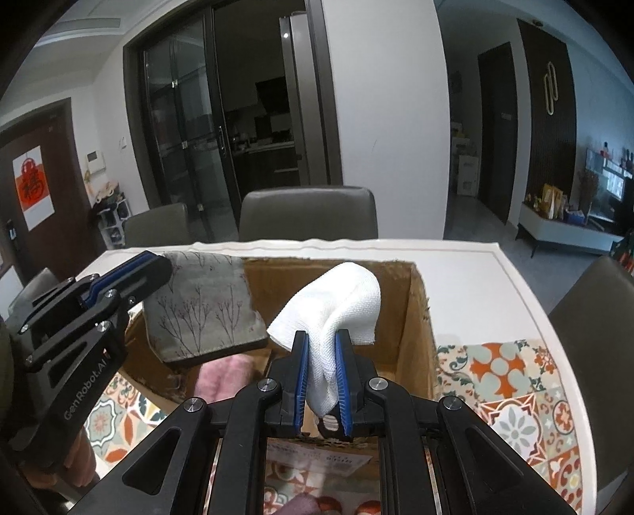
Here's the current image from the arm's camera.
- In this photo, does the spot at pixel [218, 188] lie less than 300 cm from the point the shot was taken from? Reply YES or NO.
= YES
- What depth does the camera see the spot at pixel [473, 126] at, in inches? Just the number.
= 92.6
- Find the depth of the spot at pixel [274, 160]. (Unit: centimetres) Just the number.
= 304.9
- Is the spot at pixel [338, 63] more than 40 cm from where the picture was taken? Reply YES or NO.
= YES
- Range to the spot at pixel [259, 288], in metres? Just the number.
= 0.236
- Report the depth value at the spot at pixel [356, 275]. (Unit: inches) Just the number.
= 5.4
